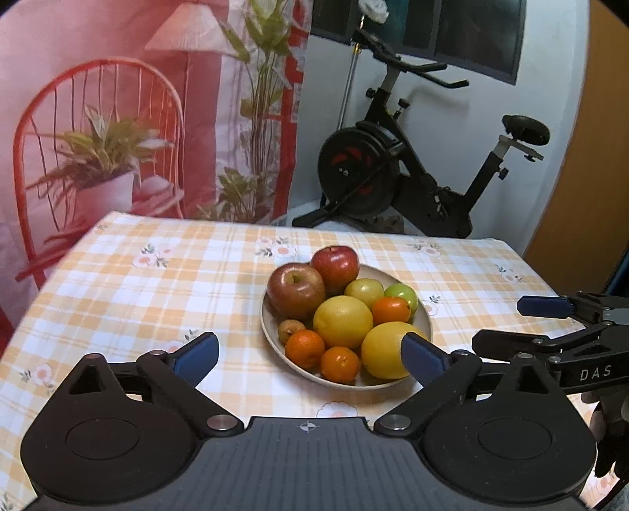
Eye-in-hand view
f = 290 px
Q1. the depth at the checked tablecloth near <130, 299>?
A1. approx. 13 inches

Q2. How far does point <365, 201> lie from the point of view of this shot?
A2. approx. 57 inches

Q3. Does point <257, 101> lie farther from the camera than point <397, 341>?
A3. yes

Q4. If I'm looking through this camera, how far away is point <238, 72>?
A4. approx. 25 inches

